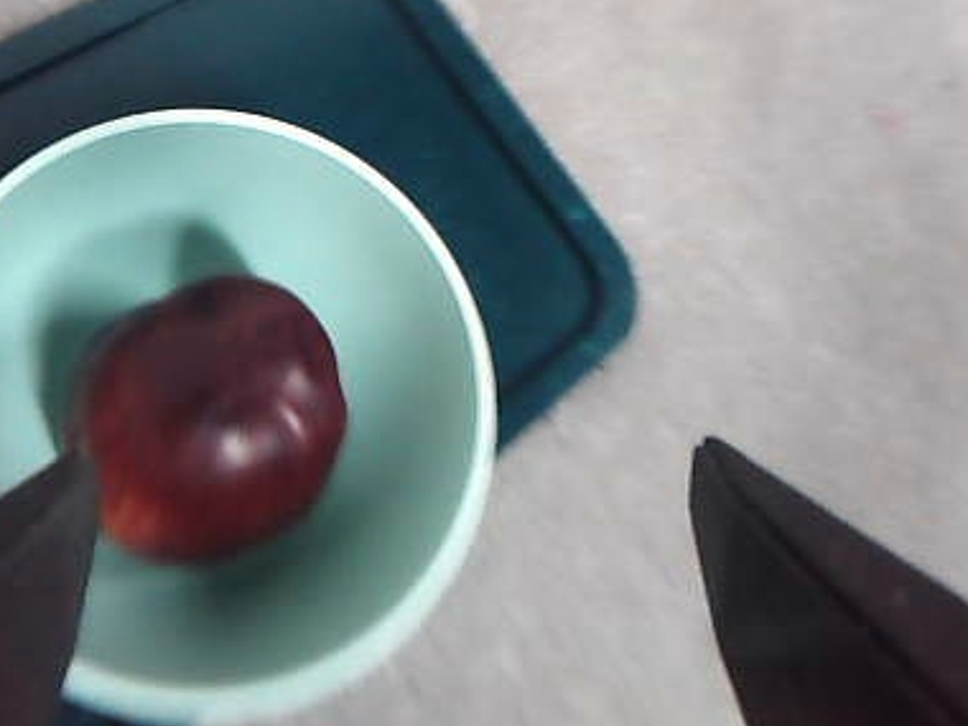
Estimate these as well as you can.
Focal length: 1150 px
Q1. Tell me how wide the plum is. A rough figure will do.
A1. 2 in.

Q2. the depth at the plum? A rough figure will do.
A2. 9 in.

